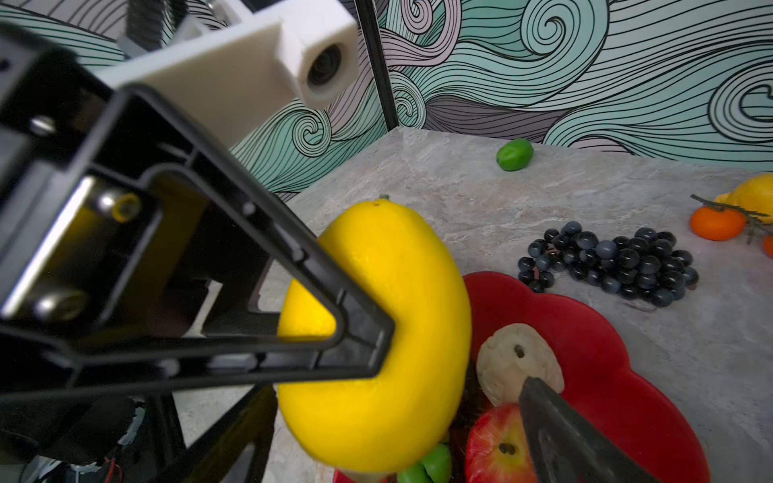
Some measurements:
> If you edit the photo so the yellow lemon located at 366,425 and the small red fruit located at 497,448 trade places, would the small red fruit located at 497,448 then be on the right or left of the yellow lemon located at 366,425?
Left.
> Reading this image like a line of English text, which would you reach first, the small red fruit located at 497,448 or the yellow lemon located at 366,425?
The yellow lemon.
